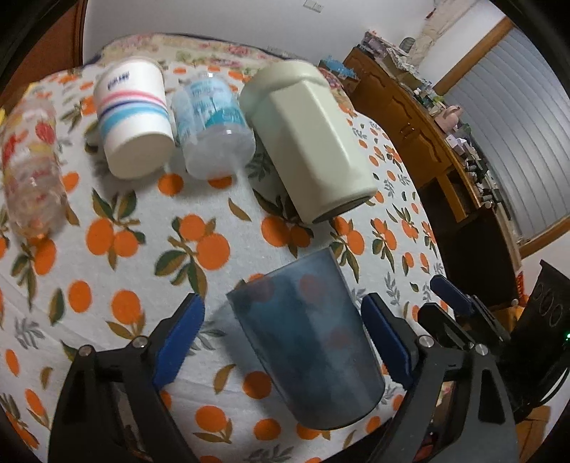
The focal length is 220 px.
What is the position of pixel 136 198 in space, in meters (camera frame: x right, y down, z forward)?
(-0.110, -0.029, 0.136)

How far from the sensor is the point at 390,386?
0.547 feet

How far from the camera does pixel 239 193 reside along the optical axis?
0.179 metres

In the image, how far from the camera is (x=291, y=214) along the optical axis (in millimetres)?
195

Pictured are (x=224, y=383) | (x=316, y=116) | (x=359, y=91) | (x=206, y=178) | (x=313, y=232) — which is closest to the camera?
(x=224, y=383)

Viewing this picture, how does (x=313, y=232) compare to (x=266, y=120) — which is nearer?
(x=266, y=120)

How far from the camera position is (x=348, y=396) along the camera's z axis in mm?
89

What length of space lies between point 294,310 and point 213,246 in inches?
3.15

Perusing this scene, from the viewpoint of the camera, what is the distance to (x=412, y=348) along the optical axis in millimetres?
64

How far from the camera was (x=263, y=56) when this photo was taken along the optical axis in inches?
36.19

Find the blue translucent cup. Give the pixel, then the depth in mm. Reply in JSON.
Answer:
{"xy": [306, 342], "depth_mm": 94}

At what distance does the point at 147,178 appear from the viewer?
14.5cm

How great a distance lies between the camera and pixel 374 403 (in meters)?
0.088

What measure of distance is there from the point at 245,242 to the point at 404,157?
151.7cm

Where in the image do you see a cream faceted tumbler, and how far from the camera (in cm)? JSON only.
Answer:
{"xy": [314, 142], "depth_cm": 14.6}

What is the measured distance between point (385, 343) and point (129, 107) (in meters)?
0.197

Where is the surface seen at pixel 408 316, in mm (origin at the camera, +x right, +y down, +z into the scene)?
(146, 94, 215)

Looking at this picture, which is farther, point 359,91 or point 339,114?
point 359,91

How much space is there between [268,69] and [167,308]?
19.9 cm
